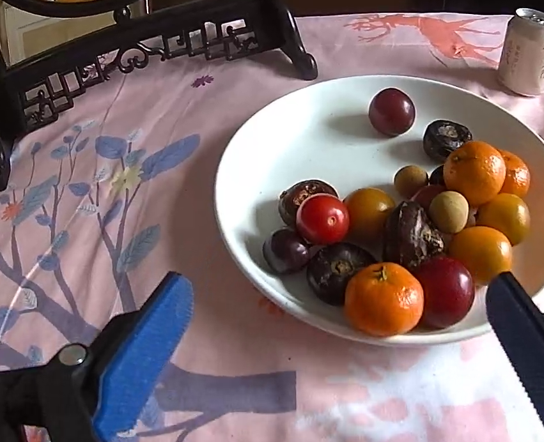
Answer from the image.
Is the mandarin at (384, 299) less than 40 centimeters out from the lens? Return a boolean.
true
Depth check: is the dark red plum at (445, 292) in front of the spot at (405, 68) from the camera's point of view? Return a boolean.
true
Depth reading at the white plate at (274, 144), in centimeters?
31.2 centimeters
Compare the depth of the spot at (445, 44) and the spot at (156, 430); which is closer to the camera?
the spot at (156, 430)
